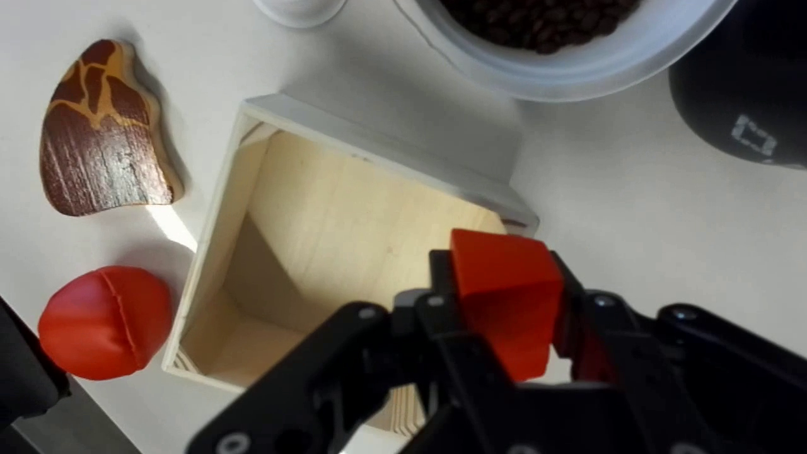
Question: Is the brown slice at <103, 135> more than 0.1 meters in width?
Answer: No

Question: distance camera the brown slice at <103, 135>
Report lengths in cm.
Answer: 22.9

